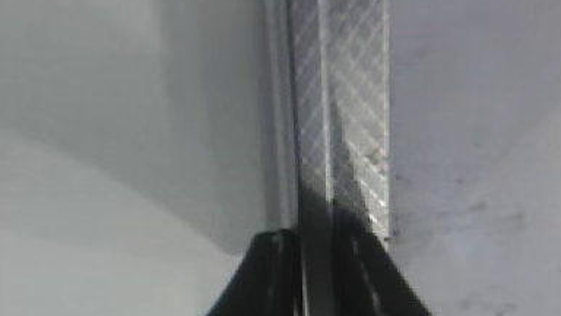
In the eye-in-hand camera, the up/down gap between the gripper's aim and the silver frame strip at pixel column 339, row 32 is 4.3 centimeters up.
